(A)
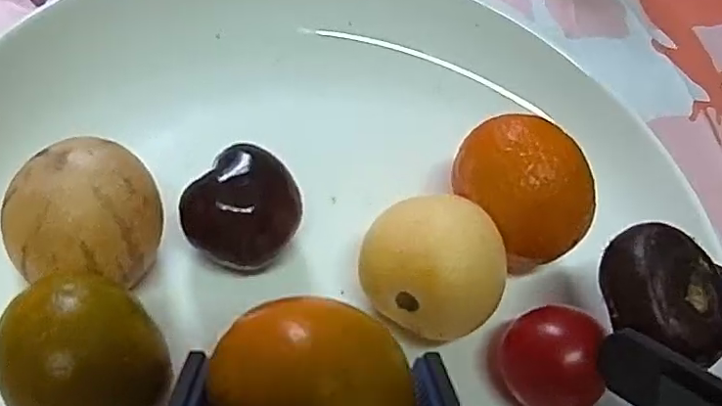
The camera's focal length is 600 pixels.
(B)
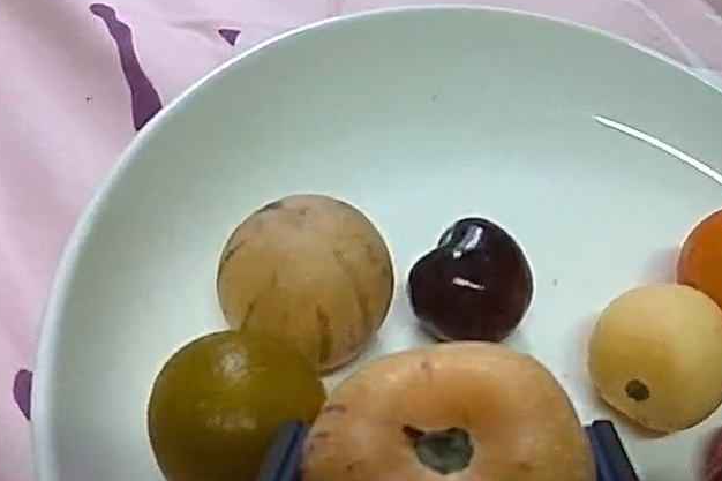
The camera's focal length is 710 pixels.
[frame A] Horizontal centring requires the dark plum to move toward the right.
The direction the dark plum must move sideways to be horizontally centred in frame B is left.
